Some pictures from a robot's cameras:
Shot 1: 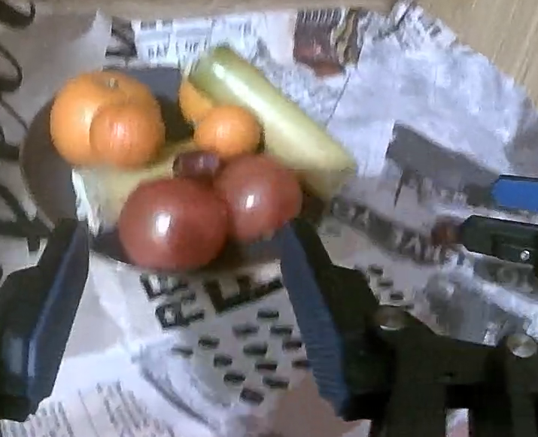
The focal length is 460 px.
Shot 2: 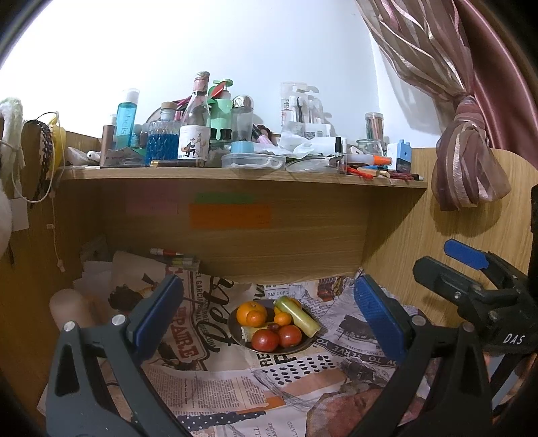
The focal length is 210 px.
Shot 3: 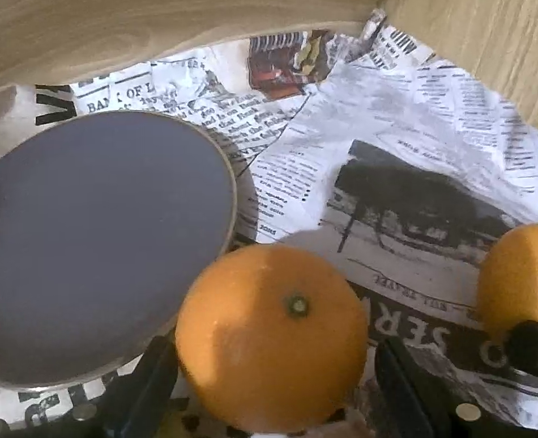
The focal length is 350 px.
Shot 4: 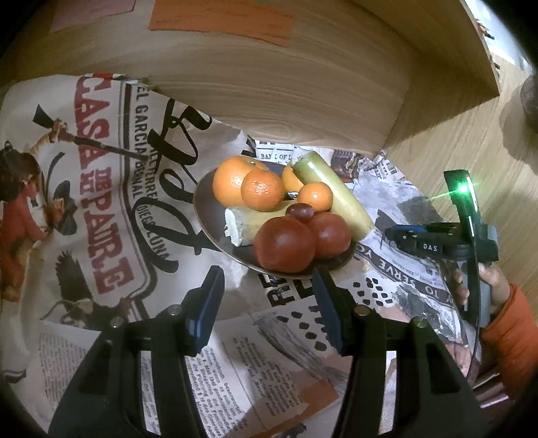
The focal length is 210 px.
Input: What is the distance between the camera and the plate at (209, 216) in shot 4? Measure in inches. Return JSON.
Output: {"result_in": 7.7}
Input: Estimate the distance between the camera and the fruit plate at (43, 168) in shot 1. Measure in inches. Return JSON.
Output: {"result_in": 9.6}
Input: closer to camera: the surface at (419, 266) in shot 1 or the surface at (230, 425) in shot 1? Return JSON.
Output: {"result": "surface at (230, 425) in shot 1"}
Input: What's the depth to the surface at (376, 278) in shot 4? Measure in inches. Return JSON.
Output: {"result_in": 8.3}
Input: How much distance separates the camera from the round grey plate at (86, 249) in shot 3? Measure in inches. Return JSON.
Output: {"result_in": 6.6}
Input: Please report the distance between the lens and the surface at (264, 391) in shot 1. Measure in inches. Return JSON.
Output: {"result_in": 8.2}
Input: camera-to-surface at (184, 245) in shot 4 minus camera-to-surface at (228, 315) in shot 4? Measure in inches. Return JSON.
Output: {"result_in": 1.4}
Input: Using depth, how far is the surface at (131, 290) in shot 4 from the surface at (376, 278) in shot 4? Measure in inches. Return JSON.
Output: {"result_in": 9.8}
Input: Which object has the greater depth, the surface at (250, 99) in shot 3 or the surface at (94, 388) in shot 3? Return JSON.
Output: {"result": "surface at (250, 99) in shot 3"}
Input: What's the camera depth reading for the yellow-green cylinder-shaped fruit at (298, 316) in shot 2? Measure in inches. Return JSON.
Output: {"result_in": 15.0}
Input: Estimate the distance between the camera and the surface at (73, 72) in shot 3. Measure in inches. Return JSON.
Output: {"result_in": 9.9}
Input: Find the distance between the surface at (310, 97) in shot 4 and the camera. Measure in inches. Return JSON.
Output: {"result_in": 12.2}
